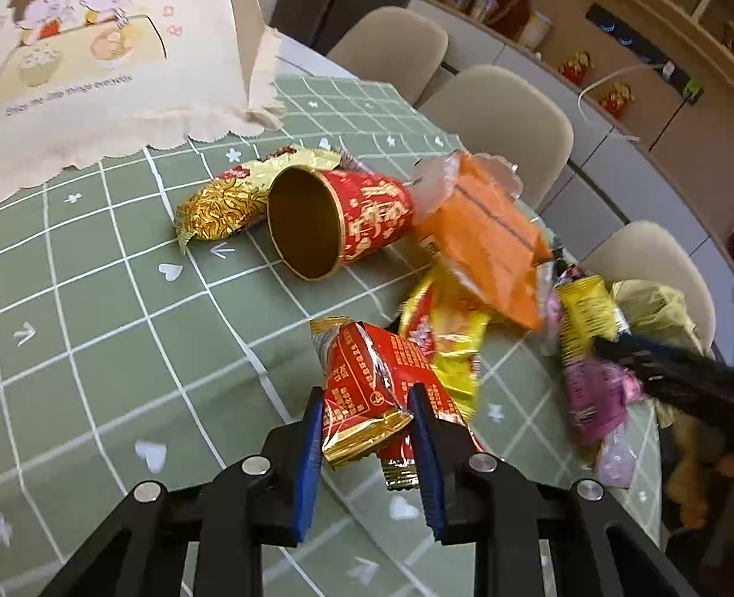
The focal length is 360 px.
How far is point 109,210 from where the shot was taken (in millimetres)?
193

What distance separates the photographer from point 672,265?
483 millimetres

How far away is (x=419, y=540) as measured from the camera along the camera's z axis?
6.13 inches

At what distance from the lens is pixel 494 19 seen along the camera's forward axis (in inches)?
39.80

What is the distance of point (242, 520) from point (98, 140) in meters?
0.304

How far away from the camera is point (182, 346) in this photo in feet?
0.550

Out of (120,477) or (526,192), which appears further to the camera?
(526,192)

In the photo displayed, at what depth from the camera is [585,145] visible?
0.839m

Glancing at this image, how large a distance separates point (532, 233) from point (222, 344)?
0.873 feet

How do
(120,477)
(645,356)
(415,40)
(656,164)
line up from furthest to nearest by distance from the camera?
(415,40) → (656,164) → (645,356) → (120,477)

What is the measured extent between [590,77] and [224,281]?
137.8 centimetres

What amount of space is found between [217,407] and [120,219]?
0.470 ft

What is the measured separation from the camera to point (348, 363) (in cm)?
12.2

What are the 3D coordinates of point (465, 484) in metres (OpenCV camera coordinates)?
(0.022, 0.041, 0.069)

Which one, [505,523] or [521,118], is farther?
[521,118]

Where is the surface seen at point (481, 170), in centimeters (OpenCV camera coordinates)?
(9.5, -10.7, 27.6)

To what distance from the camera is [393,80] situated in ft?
3.381

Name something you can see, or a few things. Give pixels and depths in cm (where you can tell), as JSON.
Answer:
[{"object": "green checked tablecloth", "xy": [76, 348], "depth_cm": 14.0}, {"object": "gold wrapper", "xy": [234, 202], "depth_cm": 20.6}, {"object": "cream food cover", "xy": [76, 55]}, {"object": "red paper cup", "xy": [345, 222], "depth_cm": 19.2}]
